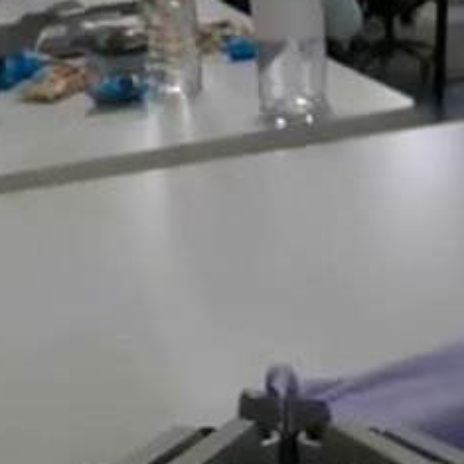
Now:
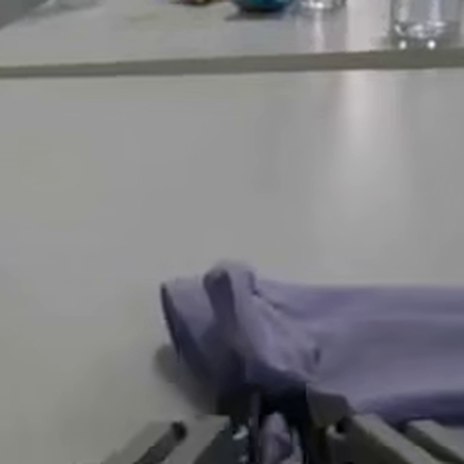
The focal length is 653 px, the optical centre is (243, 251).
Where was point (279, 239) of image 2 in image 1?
[264, 362]
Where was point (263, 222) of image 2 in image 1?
[236, 344]
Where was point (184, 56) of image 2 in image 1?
[58, 161]
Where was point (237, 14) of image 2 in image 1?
[96, 108]
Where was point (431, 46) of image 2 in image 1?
[309, 120]
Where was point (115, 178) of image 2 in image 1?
[42, 320]
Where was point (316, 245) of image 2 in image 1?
[306, 361]
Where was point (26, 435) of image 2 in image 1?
out of view
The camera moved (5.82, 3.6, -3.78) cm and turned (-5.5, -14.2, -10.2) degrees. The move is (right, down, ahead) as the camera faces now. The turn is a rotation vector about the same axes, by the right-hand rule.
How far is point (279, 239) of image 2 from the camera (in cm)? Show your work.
Match in image 1: (264, 362)
Lens distortion: small
With the camera's turn undone = (264, 362) rotated by (5.5, 14.2, 10.2) degrees = (413, 318)
Shift in x = 413 - 279 = 134 px
Pixels from centre = 413 - 243 = 170 px
Depth = (focal length * move right - pixels from centre * move ahead) / shift = (653 * 5.82 - 170 * (-3.78)) / 134 = (3800.46 - (-642.6)) / 134 = 4443.06 / 134 = 33.2 cm
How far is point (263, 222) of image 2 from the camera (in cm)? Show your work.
Match in image 1: (236, 344)
Lens distortion: small
With the camera's turn undone = (236, 344) rotated by (5.5, 14.2, 10.2) degrees = (388, 294)
Shift in x = 388 - 263 = 125 px
Pixels from centre = 388 - 243 = 145 px
Depth = (focal length * move right - pixels from centre * move ahead) / shift = (653 * 5.82 - 145 * (-3.78)) / 125 = (3800.46 - (-548.1)) / 125 = 4348.56 / 125 = 34.8 cm
